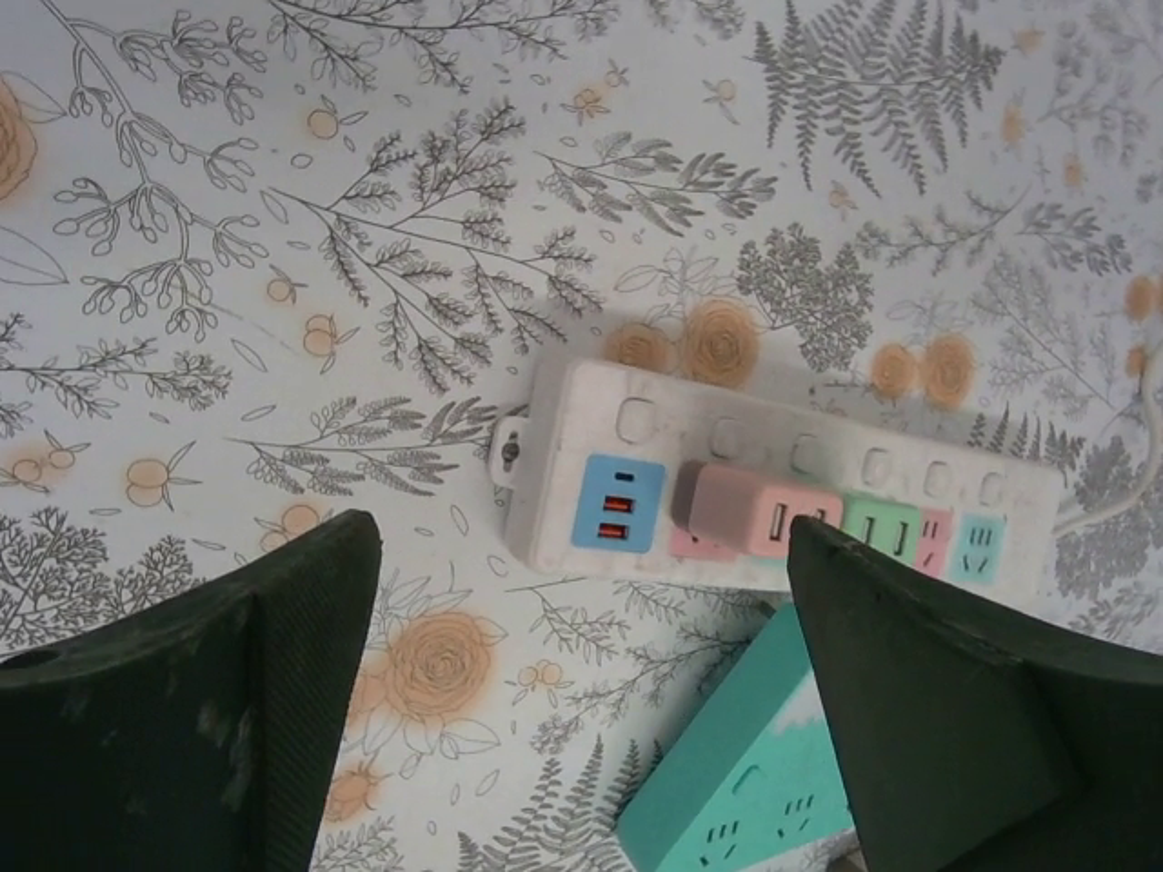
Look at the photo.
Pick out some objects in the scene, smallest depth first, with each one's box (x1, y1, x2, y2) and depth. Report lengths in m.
pink toy block: [689, 463, 843, 560]; 0.231 m
pink toy block: [669, 527, 736, 563]; 0.274 m
teal toy box: [616, 607, 852, 872]; 0.292 m
pink toy block: [914, 509, 954, 578]; 0.338 m

